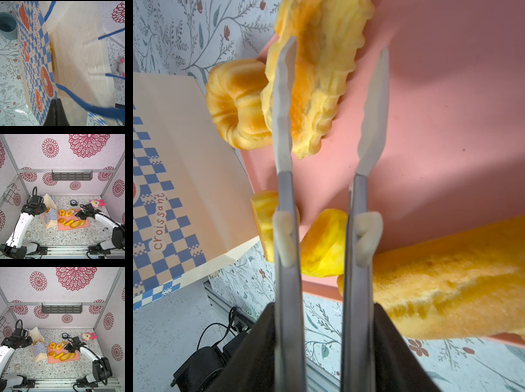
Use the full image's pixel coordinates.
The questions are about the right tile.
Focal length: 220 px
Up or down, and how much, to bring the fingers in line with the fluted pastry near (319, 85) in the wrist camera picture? 3.1 inches up
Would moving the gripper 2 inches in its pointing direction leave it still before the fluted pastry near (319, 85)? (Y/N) Y
